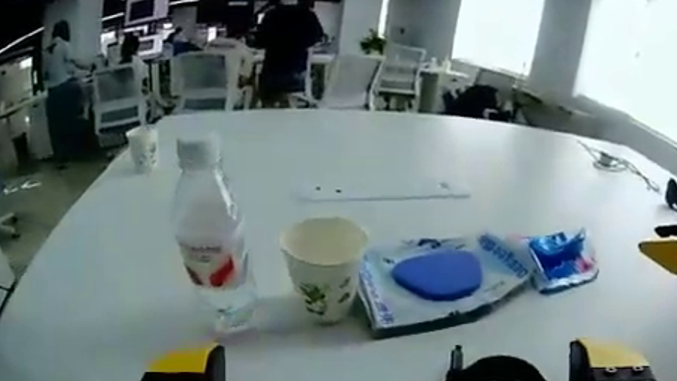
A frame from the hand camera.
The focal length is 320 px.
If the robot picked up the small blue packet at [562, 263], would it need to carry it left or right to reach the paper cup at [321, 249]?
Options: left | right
left
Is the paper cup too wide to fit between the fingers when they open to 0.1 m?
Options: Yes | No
No
